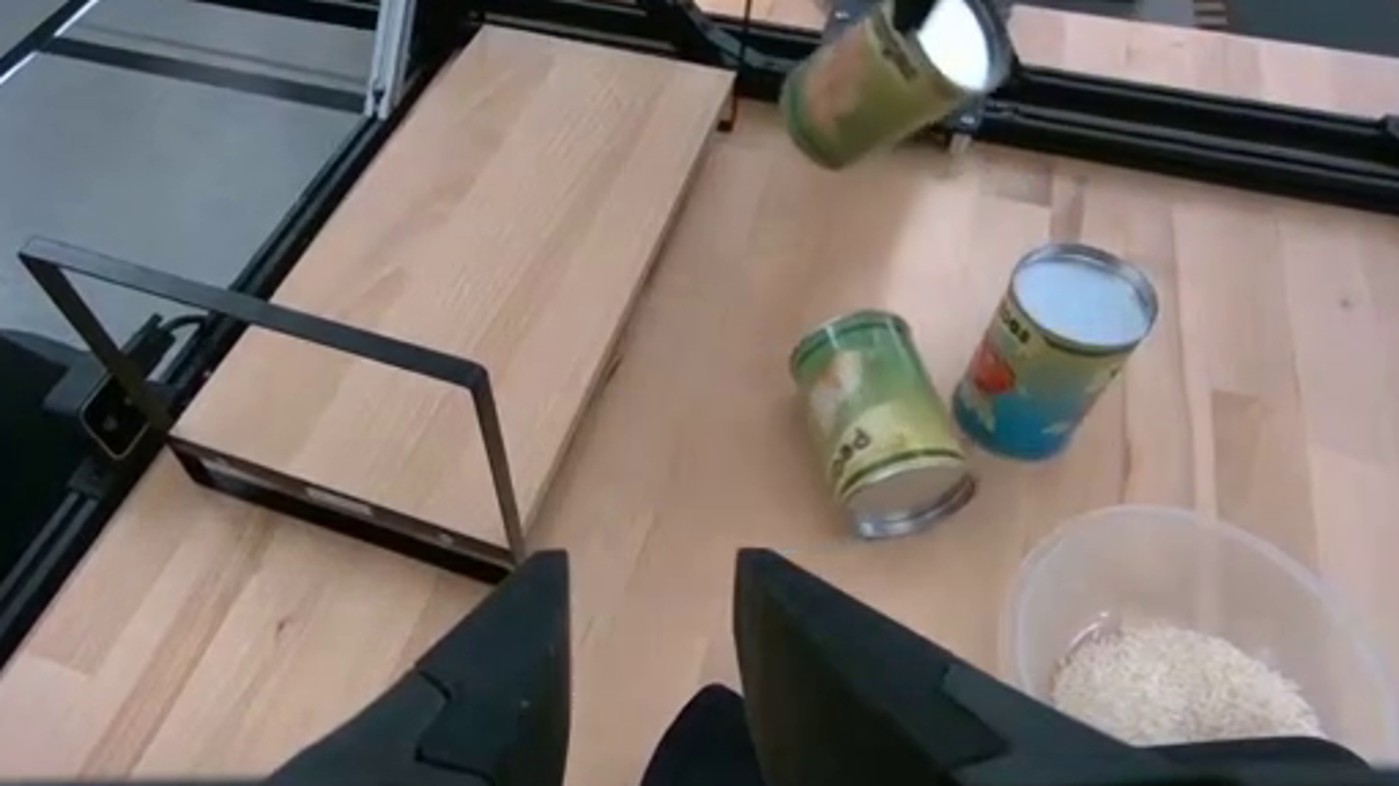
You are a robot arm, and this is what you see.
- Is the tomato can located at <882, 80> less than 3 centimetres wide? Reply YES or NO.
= NO
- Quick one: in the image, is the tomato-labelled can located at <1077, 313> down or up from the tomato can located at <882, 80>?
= down
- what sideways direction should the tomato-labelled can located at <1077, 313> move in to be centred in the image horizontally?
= left
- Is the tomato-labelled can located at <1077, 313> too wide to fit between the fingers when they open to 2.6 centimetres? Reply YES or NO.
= YES
